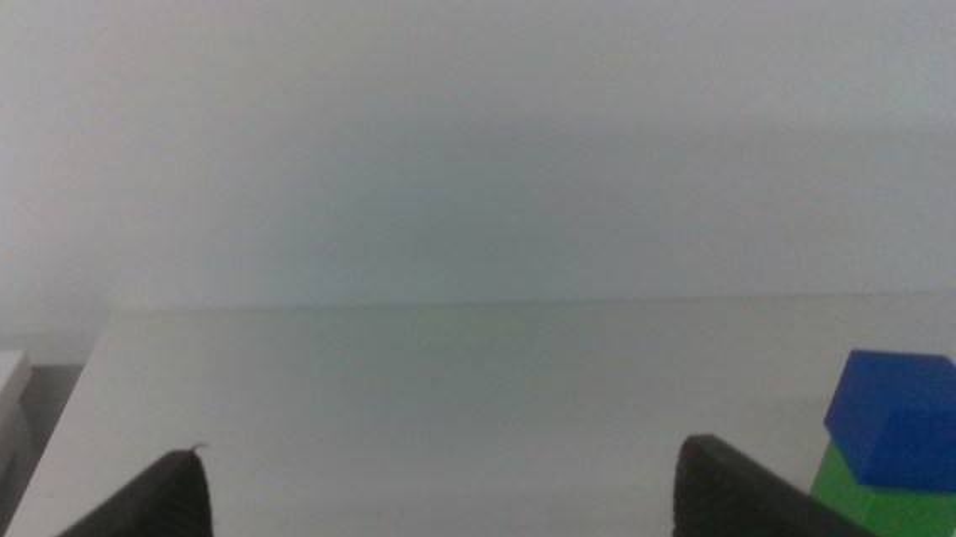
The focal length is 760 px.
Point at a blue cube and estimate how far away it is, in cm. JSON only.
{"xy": [891, 418], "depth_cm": 36.3}
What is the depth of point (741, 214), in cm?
69.9
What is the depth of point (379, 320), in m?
0.689
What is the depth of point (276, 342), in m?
0.654
